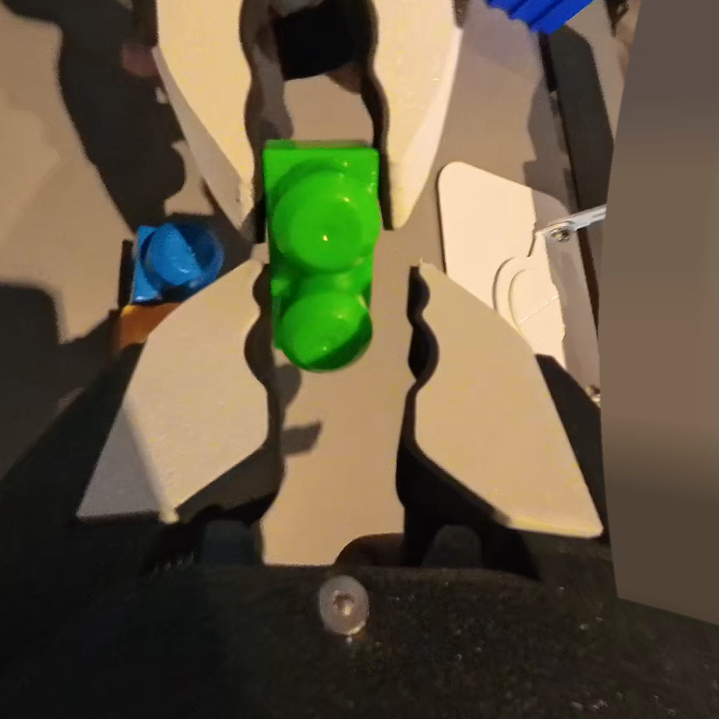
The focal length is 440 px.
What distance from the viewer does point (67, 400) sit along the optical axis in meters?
0.178

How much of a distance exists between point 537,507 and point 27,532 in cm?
7.1

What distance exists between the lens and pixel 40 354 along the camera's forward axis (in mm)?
174

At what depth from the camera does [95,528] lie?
0.063m

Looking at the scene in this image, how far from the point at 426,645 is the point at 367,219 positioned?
0.275ft

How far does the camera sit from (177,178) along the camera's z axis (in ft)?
0.693

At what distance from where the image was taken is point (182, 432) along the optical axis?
2.95 inches

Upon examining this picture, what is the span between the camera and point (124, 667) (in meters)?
0.049

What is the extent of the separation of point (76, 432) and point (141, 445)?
12 millimetres

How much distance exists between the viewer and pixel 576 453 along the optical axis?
7.8cm

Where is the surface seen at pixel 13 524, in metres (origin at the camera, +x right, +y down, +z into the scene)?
(-0.047, 0.022, 0.062)

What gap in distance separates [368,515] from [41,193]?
0.723 ft

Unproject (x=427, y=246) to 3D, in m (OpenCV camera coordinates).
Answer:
(0.047, -0.083, 0.303)

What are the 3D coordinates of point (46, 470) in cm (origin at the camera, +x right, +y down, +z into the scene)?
(-4.8, 1.6, 6.8)

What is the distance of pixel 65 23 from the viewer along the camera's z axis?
0.618ft

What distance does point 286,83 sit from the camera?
10.01 inches
